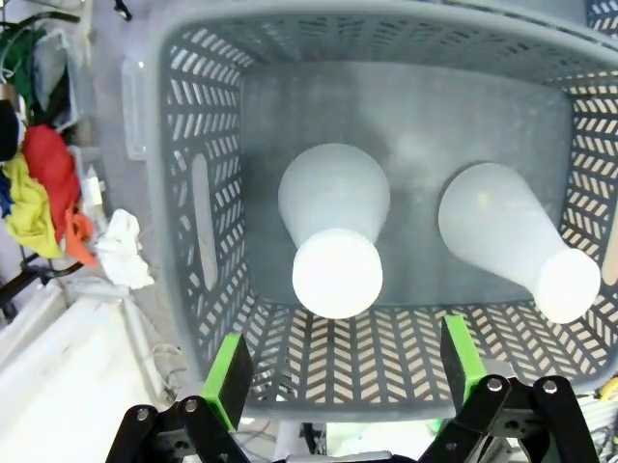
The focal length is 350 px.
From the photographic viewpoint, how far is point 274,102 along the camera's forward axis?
9.81 inches

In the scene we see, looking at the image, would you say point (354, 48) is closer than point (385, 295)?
Yes

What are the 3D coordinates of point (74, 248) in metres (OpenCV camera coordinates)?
(-0.850, 0.041, 1.065)

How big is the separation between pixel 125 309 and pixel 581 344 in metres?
1.578

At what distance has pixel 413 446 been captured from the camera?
53.2 cm

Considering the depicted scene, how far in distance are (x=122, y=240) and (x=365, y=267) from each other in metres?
1.273

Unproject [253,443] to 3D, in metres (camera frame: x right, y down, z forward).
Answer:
(-0.292, 1.042, 1.548)

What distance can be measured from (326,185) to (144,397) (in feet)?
5.697

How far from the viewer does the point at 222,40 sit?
0.164 meters

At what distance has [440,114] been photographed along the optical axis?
24.4 cm

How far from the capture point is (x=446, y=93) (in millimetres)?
238

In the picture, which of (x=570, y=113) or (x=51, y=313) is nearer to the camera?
(x=570, y=113)

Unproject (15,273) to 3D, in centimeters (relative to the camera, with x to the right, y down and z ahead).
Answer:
(-143.6, 17.7, 126.6)

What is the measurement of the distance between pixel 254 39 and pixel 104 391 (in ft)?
4.890

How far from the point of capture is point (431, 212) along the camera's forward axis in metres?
0.271

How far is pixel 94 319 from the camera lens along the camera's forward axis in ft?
4.069

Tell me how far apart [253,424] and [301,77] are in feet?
5.679

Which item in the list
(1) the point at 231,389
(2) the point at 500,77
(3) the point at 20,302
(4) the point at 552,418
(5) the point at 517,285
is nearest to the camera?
(4) the point at 552,418

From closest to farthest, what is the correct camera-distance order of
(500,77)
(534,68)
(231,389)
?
(231,389), (534,68), (500,77)

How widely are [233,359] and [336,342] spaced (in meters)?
0.152

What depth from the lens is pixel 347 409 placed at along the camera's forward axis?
0.194 meters

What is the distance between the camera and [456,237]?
25.2 centimetres
